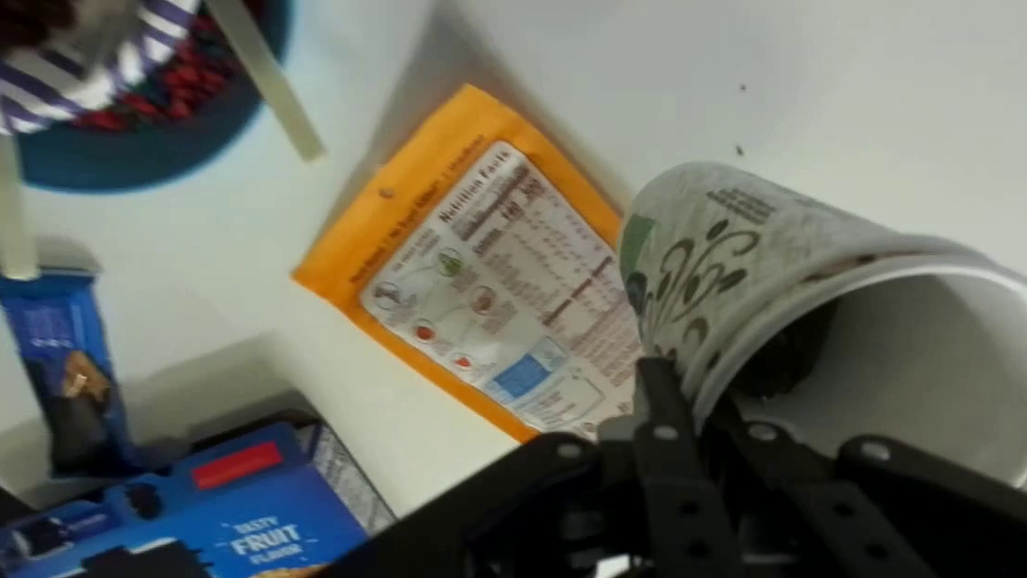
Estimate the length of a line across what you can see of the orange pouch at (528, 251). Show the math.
Physical size ~ 13.9 cm
Endpoints: (432, 381), (584, 178)
Size in pixels = sqrt((584 - 432)**2 + (381 - 178)**2) = 254 px
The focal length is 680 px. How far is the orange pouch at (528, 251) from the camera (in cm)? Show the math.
Depth = focal length * physical size / size in pixels = 680 * 13.9 / 254 = 37.2 cm
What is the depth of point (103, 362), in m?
0.374
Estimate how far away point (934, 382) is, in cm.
18.0
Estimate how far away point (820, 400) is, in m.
0.211
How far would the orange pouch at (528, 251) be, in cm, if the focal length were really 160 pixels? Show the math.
Depth = focal length * physical size / size in pixels = 160 * 13.9 / 254 = 8.8 cm
